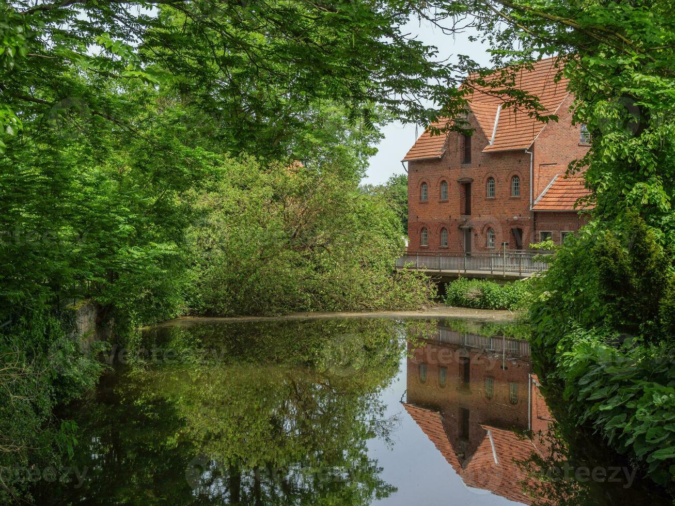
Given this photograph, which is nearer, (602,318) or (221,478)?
(221,478)

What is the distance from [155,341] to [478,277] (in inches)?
739

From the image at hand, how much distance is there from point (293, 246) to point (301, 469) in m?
19.0

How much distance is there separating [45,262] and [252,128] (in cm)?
375

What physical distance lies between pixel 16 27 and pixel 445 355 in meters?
14.3

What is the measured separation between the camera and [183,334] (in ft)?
71.1

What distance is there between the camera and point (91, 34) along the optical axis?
929cm

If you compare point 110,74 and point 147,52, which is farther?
point 147,52

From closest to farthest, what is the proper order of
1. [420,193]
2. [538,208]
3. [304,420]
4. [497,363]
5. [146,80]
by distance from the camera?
[146,80]
[304,420]
[497,363]
[538,208]
[420,193]

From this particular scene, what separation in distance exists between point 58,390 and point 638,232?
28.9ft

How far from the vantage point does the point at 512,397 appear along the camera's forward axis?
12.6 meters

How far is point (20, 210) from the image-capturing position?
920 centimetres

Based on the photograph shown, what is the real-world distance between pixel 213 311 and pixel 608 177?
59.6ft

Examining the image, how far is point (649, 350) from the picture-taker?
8688 millimetres

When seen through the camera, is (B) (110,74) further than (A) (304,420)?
No

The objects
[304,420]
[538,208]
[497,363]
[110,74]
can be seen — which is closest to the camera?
[110,74]

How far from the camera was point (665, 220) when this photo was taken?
10781mm

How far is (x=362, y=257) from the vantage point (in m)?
27.9

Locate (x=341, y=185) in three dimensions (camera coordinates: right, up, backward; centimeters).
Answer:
(17, 276, -2722)

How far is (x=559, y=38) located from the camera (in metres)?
8.29

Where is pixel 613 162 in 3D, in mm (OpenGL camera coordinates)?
(4846, 1584, -11680)

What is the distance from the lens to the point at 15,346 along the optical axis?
8.43 metres

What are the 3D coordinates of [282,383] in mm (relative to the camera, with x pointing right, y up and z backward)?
(-1145, -2712, -13766)
